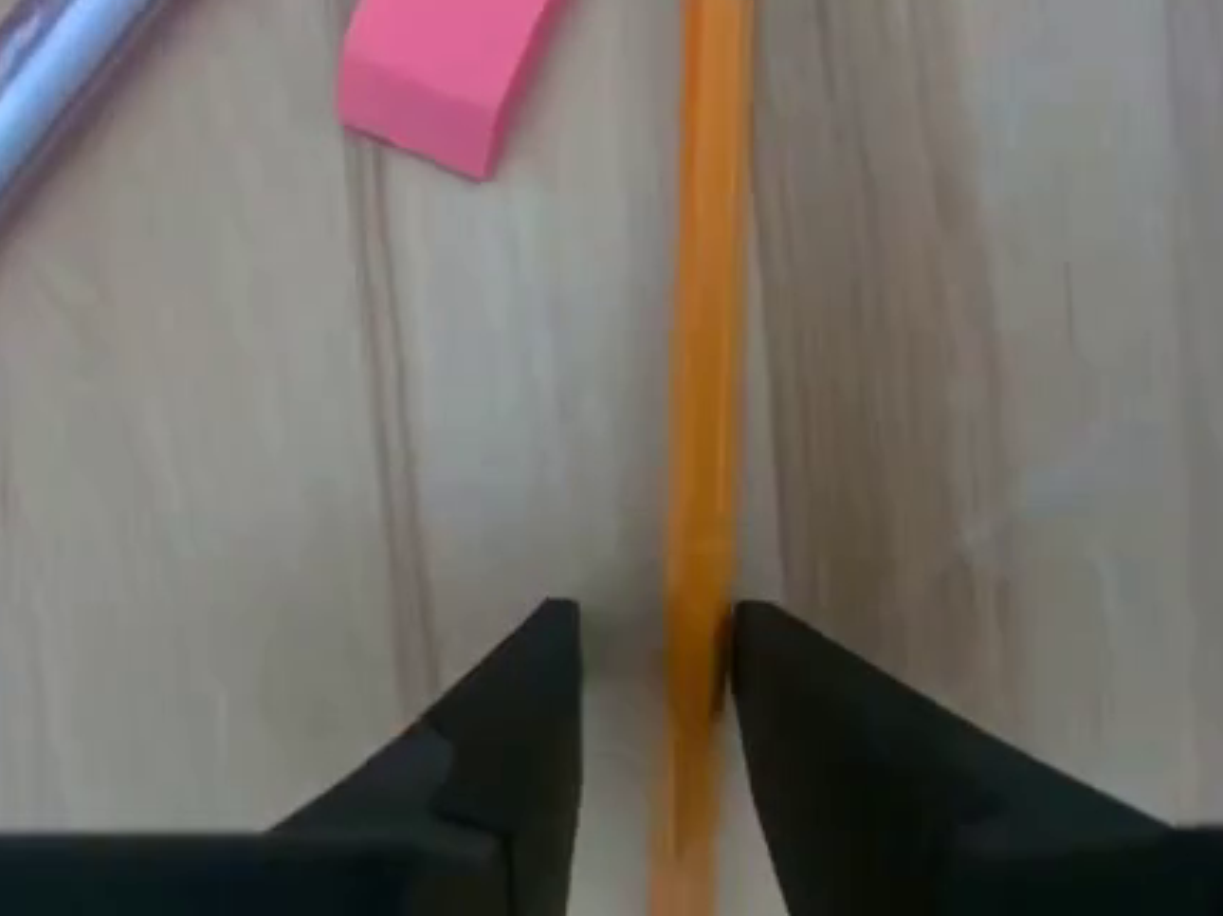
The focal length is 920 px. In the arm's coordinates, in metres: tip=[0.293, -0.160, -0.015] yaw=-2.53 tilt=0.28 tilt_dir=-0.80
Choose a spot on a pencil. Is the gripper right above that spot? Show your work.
Pencil: at (703, 393)
Going straight down, the gripper lands at: (664, 646)
Error right in the picture ≈ 0.003 m
Error up in the picture ≈ 0.029 m
Picture right, in the arm's axes = (cos(yaw), sin(yaw)) = (cos(-2.53), sin(-2.53)) = (-0.819, -0.574)
Picture up, in the arm's axes = (-sin(yaw), cos(yaw)) = (0.574, -0.819)
Move = error right * picture right + error up * picture up = 0.003 * (-0.819, -0.574) + 0.029 * (0.574, -0.819) = (0.014, -0.025) m
New position = tip + move = (0.293, -0.160) + (0.014, -0.025) = (0.307, -0.185) m
Distance to move = sqrt(0.014^2 + (-0.025)^2) = 0.029 m
Lined up (within 0.02 m)? 0.029 >= 0.02, so no
